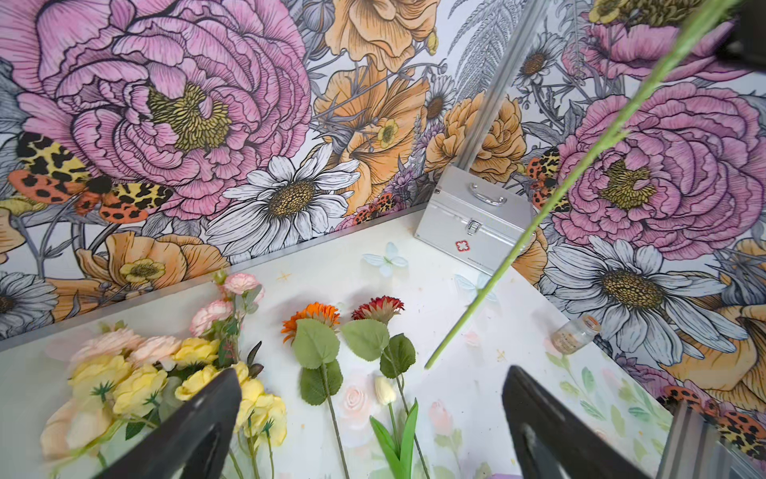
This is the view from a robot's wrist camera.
Q: In the wrist cam, what up/down offset separates the end effector's pointing axis from the yellow bloom at pixel [134, 393]?
A: 22.9 cm down.
Q: Tell me whether the green leaf at pixel [365, 333] is left or right of the end effector.
A: Left.
Q: Is the yellow bloom at pixel [134, 393] sitting left or right of the fingertips?
A: Left.
Q: Tell me the along-axis distance from the gripper's tips to the green leaf at pixel [365, 333].
A: 30.9 cm.
Q: Along the direction of approach, how far does the thin green stem at pixel [323, 366] lie ahead of the tips?
A: 24.2 cm.
